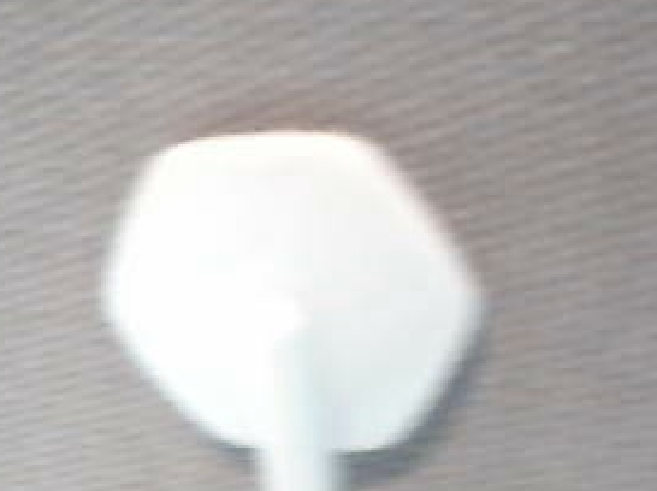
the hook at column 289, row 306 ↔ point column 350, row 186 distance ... 12 mm
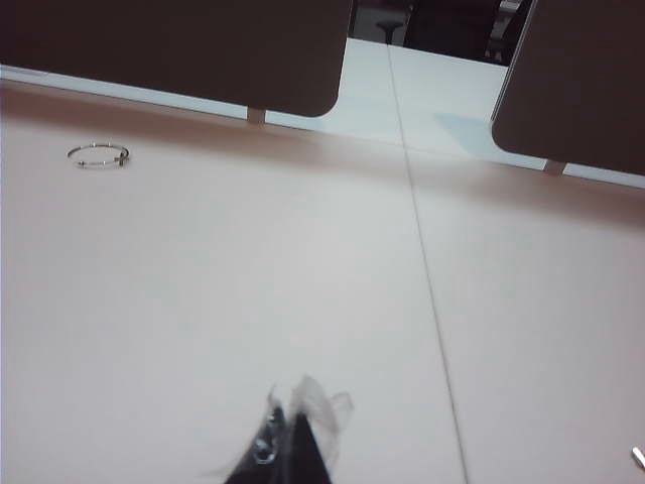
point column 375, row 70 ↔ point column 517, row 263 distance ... 663 mm
